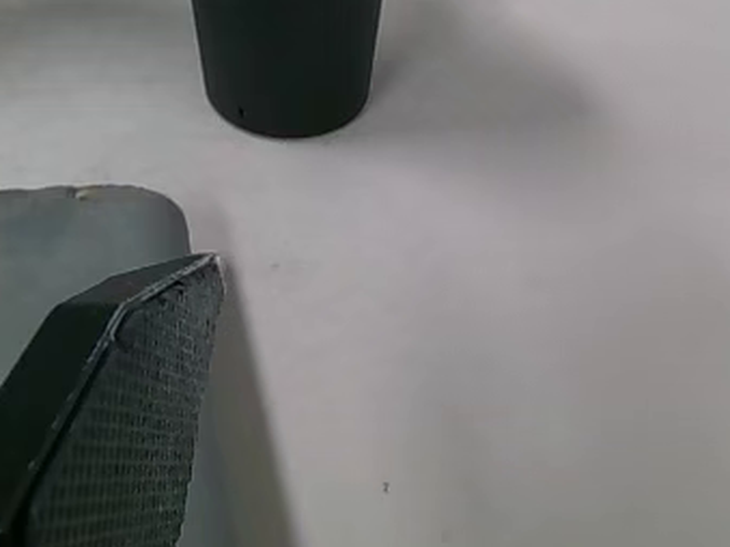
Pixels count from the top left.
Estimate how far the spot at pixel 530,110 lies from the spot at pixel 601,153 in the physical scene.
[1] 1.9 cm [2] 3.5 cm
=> 2
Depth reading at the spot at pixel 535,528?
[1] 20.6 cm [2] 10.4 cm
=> 1
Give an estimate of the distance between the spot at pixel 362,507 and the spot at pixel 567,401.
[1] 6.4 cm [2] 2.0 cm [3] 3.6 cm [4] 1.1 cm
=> 1
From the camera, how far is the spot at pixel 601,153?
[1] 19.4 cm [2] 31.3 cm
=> 2
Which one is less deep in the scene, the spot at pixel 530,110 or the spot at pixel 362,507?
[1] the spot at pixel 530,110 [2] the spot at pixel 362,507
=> 2
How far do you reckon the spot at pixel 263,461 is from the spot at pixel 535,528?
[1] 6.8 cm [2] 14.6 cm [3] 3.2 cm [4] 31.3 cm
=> 1
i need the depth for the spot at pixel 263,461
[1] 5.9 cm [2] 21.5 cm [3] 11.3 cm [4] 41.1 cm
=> 2
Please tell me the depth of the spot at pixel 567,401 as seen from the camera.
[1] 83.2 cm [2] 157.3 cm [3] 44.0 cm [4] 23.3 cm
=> 4
